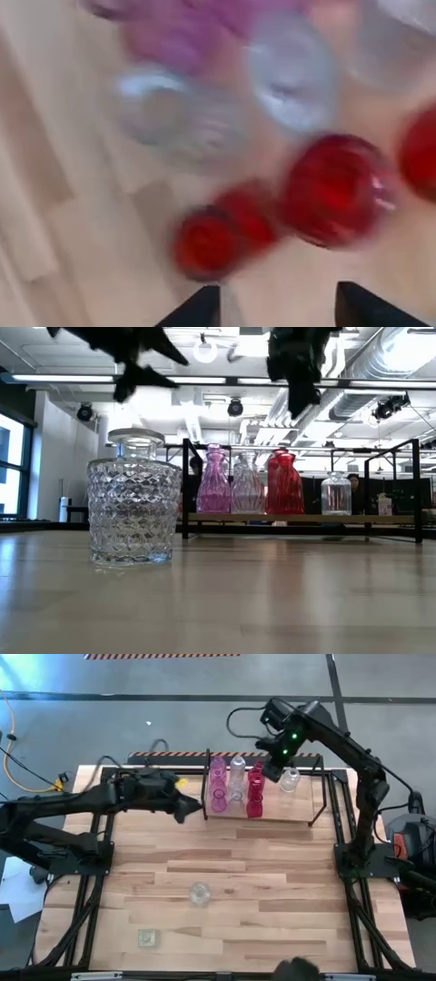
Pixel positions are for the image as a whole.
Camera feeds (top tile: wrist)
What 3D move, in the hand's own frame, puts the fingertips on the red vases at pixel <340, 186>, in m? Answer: Right 0.032 metres, up 0.007 metres and forward 0.080 metres.
